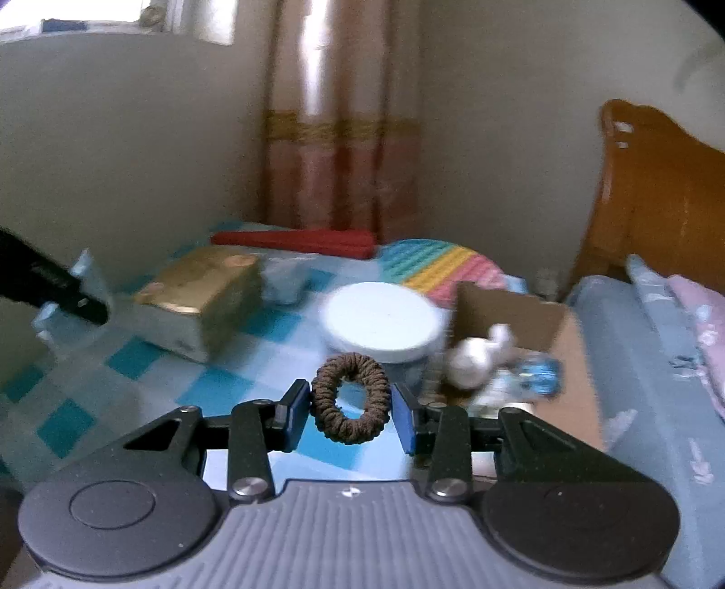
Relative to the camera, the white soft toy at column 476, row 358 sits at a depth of 286 mm.
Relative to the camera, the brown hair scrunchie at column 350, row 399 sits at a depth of 287 mm.
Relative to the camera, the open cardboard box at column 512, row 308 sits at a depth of 336 mm.
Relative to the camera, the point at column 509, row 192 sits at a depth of 1041 mm.
